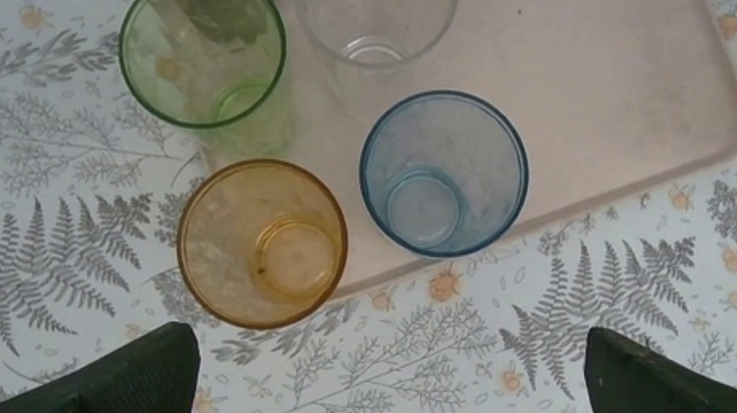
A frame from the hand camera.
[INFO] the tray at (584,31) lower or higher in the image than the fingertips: higher
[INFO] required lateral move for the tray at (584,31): right
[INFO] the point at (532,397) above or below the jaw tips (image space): below
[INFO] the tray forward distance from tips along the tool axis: 0.34 metres
